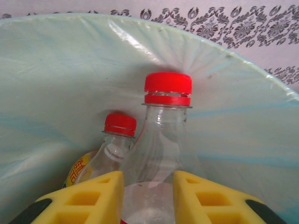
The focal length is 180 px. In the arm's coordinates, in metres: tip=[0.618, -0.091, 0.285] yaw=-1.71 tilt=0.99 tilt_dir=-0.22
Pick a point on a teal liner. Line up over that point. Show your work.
Teal liner: at (56, 79)
Spot straight below the gripper: (146, 182)
Error right in the picture ≈ -0.062 m
Error up in the picture ≈ 0.064 m
Picture right, in the arm's axes = (cos(yaw), sin(yaw)) = (cos(-1.71), sin(-1.71)) = (-0.139, -0.990)
Picture up, in the arm's axes = (-sin(yaw), cos(yaw)) = (0.990, -0.139)
Move = error right · picture right + error up · picture up = -0.062 · (-0.139, -0.990) + 0.064 · (0.990, -0.139) = (0.072, 0.052) m
New position = tip + move = (0.618, -0.091) + (0.072, 0.052) = (0.690, -0.039) m
Distance to move = √(0.072² + 0.052²) = 0.089 m
Lined up before moving (within 0.02 m)? 0.089 ≥ 0.02, so no
